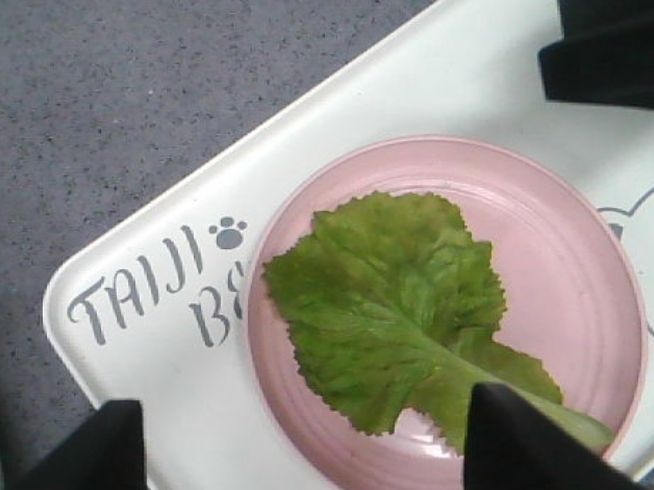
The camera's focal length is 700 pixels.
<question>which direction does the round pink plate at (576, 312) need to be dragged to reach the lettuce leaf, right or left?</question>
<answer>left</answer>
<question>is the round pink plate at (576, 312) left or right of the tray at (141, 312) in this picture?</question>
<answer>right</answer>
